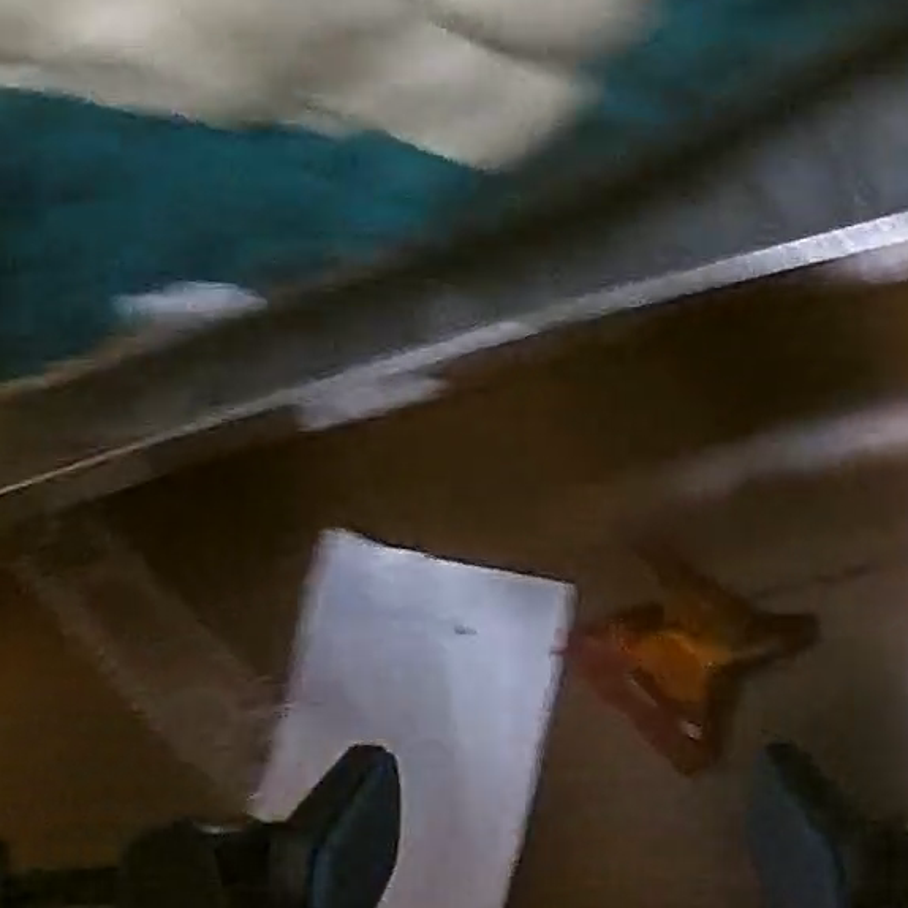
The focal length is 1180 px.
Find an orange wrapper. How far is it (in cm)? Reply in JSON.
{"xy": [682, 665], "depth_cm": 34.7}
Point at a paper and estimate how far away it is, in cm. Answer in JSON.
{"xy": [429, 704], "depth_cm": 38.5}
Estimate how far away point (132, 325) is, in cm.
19.3
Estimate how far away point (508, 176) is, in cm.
17.4
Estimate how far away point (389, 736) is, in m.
0.378
